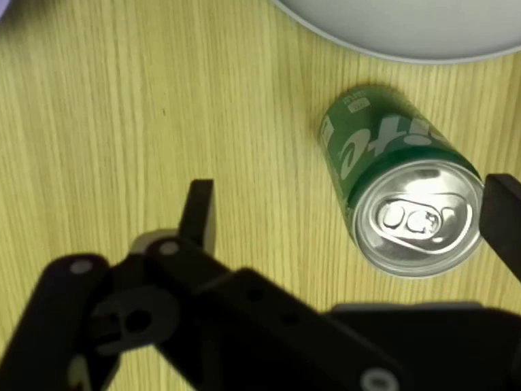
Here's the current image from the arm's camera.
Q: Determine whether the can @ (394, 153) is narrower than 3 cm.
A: no
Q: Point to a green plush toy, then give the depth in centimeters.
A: green plush toy not found
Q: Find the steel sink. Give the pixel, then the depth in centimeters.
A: not in this picture
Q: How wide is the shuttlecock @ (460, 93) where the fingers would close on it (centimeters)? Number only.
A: not in frame
